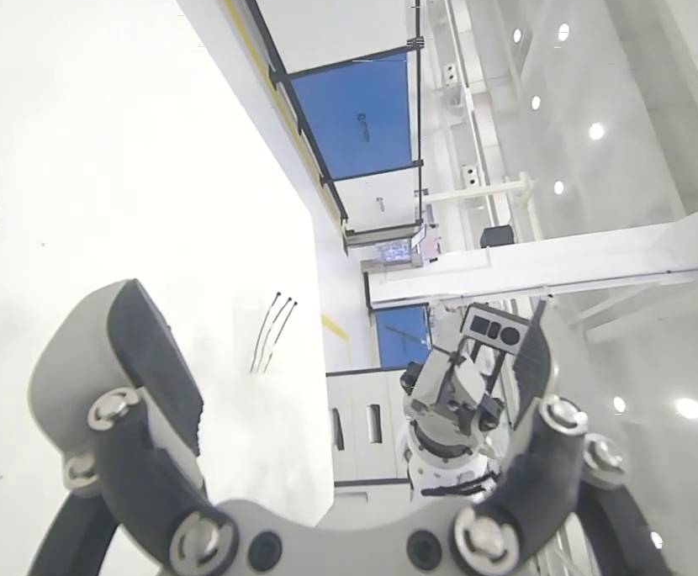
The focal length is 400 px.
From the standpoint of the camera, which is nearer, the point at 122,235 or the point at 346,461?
the point at 122,235

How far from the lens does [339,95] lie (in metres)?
2.499

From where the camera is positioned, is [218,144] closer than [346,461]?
Yes

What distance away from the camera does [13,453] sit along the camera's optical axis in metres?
0.178

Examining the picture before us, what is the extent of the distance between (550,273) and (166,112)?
11.750ft

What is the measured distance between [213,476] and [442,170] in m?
5.506

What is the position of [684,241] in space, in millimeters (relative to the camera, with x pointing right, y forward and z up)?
(2475, 2800, 347)

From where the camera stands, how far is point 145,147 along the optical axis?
0.985 ft

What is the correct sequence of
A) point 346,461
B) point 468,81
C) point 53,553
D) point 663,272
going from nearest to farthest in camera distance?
point 53,553 < point 346,461 < point 663,272 < point 468,81

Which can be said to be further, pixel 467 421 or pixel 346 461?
pixel 346 461

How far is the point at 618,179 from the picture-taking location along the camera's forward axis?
12.224ft

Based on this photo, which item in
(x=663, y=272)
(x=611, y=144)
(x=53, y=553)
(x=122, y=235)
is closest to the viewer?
(x=53, y=553)

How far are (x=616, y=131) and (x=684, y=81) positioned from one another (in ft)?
2.326

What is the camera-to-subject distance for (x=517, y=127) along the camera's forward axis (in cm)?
534.6

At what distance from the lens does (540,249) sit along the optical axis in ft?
11.175

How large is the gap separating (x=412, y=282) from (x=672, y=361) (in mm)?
2412

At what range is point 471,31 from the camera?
5.389 meters

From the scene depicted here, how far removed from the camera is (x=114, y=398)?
0.242 ft

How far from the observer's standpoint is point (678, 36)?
109.51 inches

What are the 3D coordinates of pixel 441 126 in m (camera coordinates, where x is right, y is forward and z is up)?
(1.298, 5.333, 2.272)

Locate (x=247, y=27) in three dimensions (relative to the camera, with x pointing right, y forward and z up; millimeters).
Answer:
(-534, 1964, 1373)

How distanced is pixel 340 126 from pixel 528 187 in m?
3.427

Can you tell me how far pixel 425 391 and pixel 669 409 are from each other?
14.502ft
